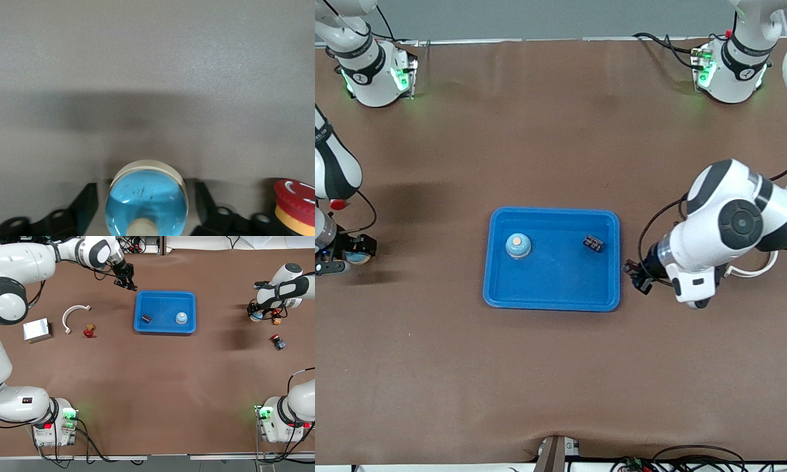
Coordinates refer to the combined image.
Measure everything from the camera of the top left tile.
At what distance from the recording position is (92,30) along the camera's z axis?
13.7 cm

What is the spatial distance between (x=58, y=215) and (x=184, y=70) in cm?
12.0

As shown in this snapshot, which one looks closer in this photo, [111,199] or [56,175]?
[111,199]

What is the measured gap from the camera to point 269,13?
0.425ft

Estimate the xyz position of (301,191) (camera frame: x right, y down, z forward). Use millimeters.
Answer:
(95, 49, 126)

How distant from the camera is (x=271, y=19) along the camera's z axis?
13.0 centimetres

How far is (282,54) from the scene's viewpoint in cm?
13.3

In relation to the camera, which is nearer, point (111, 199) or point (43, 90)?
point (111, 199)

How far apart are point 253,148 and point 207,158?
3.5 cm

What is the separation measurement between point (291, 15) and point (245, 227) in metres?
0.139

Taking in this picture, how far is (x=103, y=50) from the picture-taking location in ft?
0.454

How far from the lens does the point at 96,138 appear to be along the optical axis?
0.148 meters

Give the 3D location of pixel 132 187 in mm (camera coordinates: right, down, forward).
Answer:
(-16, 43, 120)

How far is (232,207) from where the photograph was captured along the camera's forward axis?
0.150m

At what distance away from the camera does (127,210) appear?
0.383 feet

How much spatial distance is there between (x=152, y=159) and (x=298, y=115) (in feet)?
0.369

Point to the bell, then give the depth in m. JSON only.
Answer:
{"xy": [148, 197], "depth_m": 0.117}

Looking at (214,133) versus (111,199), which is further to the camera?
(214,133)
